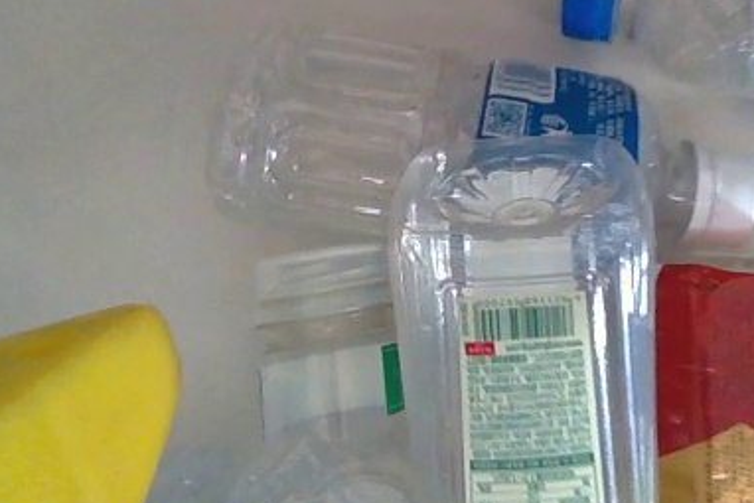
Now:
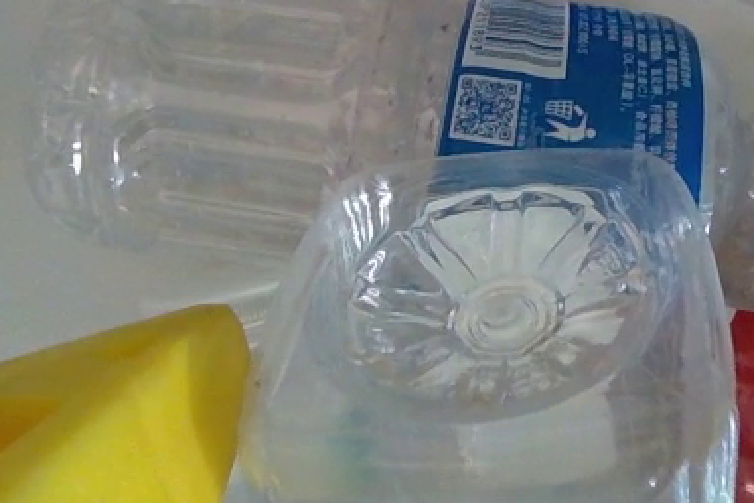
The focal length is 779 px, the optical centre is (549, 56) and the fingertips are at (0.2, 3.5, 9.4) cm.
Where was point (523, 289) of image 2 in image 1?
[535, 205]
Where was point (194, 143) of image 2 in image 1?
[319, 137]
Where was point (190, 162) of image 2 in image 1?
[316, 149]
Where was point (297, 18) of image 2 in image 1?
[382, 67]
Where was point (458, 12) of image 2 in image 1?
[484, 68]
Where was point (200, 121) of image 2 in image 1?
[323, 124]
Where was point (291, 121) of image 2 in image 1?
[381, 125]
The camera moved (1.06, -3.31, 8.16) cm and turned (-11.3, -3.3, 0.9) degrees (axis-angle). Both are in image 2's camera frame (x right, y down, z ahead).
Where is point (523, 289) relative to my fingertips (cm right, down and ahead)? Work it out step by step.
Same point in image 1: (535, 205)
Lens distortion: small
With the camera's turn undone = (535, 205) rotated by (11.3, 3.3, -0.9) degrees = (581, 49)
Parallax in y = 49 - 289 = -240 px
Pixels from centre = 49 - 56 = -7 px
Depth = (focal length * move down - pixels from centre * move ahead) / parallax = (779 * (-3.31) - (-7) * 8.16) / (-240) = (-2578.49 - (-57.12)) / (-240) = -2521.37 / (-240) = 10.5 cm
Right of the camera = (x - centre x) * depth / focal length = (523 - 549) * 10.5 / 779 = -0.4 cm
Down from the camera = (y - centre y) * depth / focal length = (289 - 56) * 10.5 / 779 = 3.1 cm
From the fingertips = (right, down, depth) - fingertips = (-0.4, 3.1, 10.5) - (0.2, 3.5, 9.4) = (-0.6, -0.4, 1.1) cm
Is that point where the fingertips would close? maybe
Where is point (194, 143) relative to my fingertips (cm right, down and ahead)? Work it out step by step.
Same point in image 1: (319, 137)
Lens distortion: small
With the camera's turn undone = (319, 137) rotated by (11.3, 3.3, -0.9) degrees = (367, -14)
Parallax in x = 367 - 194 = 173 px
Pixels from centre = 367 - 549 = -182 px
Depth = (focal length * move right - pixels from centre * move ahead) / parallax = (779 * 1.06 - (-182) * 8.16) / 173 = (825.74 - (-1485.12)) / 173 = 2310.86 / 173 = 13.4 cm
Right of the camera = (x - centre x) * depth / focal length = (194 - 549) * 13.4 / 779 = -6.1 cm
Down from the camera = (y - centre y) * depth / focal length = (143 - 56) * 13.4 / 779 = 1.5 cm
From the fingertips = (right, down, depth) - fingertips = (-6.1, 1.5, 13.4) - (0.2, 3.5, 9.4) = (-6.3, -2.0, 4.0) cm
Is that point where the fingertips would close? no
